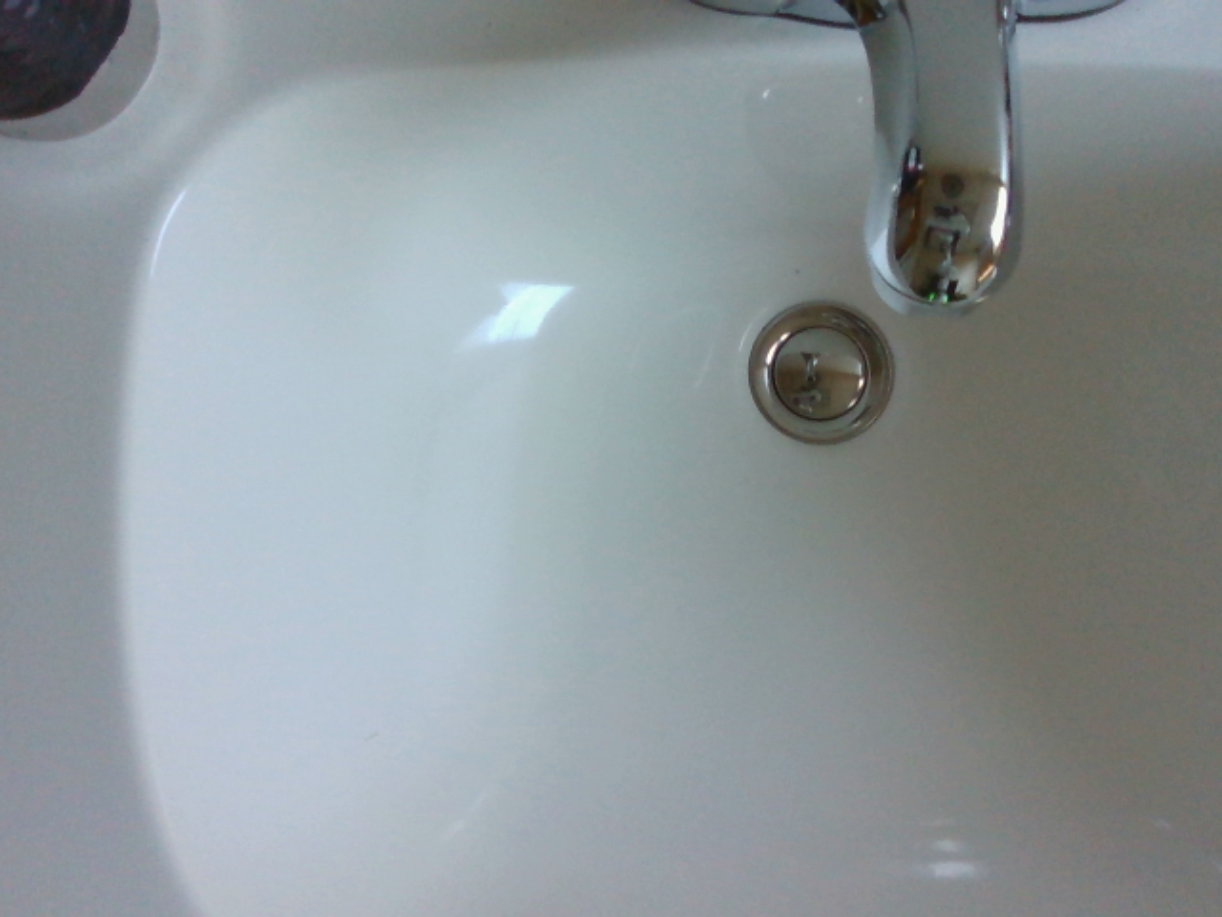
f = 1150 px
Operator: check: width of the drain < 0.9 in? Reply YES or NO.
Robot: NO
